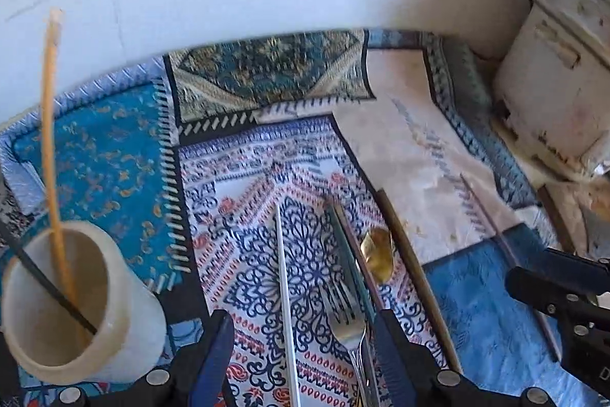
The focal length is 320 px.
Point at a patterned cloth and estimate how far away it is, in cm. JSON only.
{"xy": [247, 195], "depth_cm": 27.2}
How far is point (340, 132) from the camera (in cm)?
32.5
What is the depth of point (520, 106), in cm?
33.6
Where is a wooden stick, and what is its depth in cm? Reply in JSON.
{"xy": [50, 133], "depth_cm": 11.8}
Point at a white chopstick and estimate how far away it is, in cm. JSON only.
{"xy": [289, 348], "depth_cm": 21.5}
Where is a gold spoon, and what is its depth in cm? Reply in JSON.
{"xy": [378, 249], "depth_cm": 25.2}
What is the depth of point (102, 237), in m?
0.145
